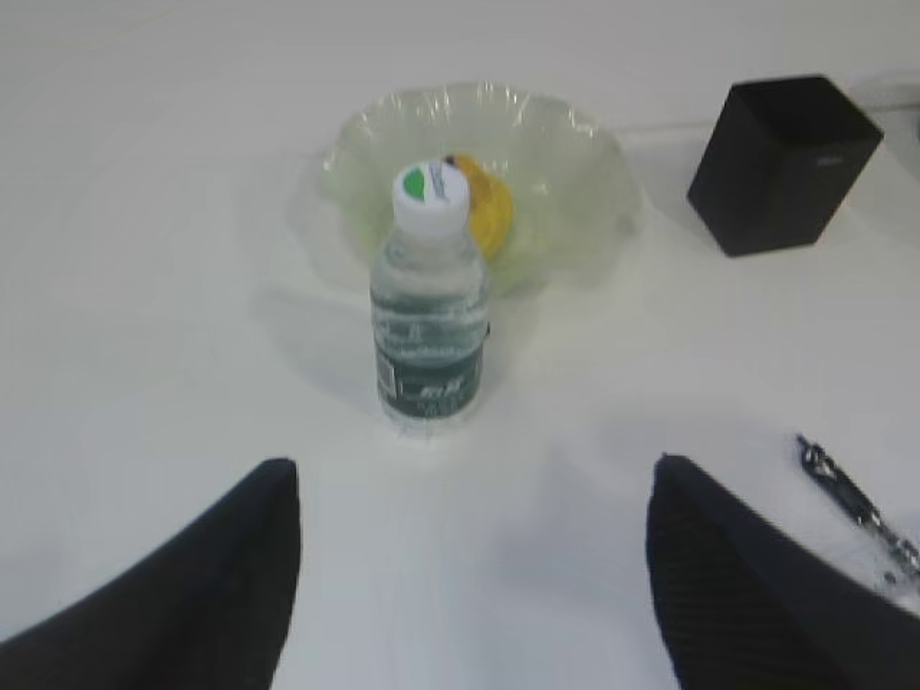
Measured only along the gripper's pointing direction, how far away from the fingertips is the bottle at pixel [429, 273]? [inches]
7.8 inches
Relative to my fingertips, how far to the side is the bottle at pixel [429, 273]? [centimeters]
left by 1.8 centimeters
